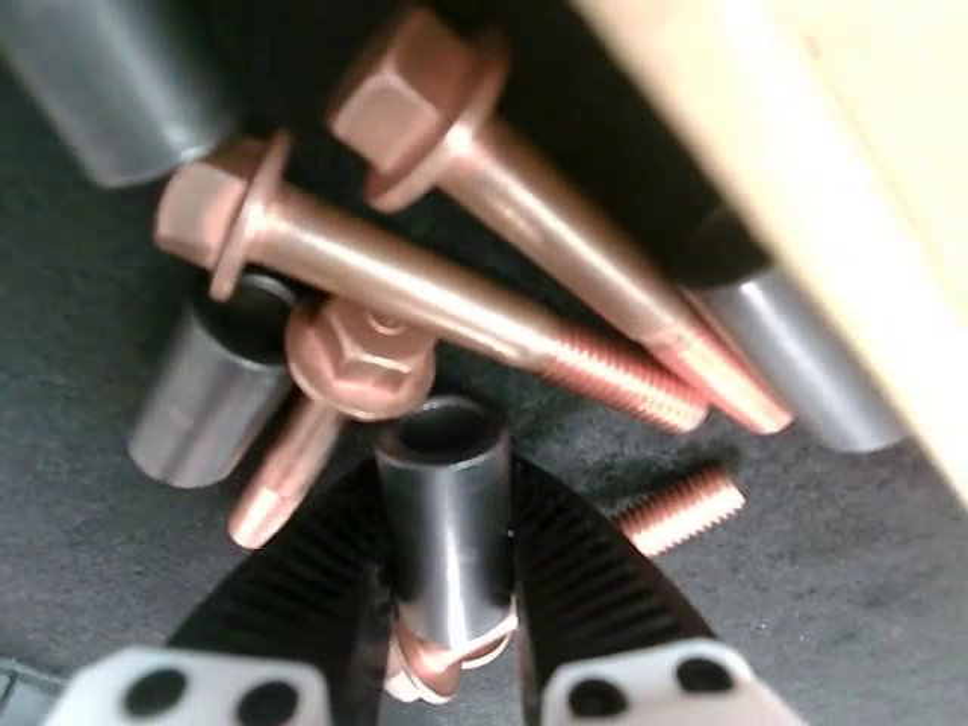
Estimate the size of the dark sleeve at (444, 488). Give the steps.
Physical size ~ 4.1 cm
Edge pixels: (443, 393), (448, 649)
Size in pixels = sqrt((448 - 443)**2 + (649 - 393)**2) = 256 px
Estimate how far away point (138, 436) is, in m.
0.104
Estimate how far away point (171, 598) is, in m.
0.176
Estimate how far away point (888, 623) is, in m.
0.154
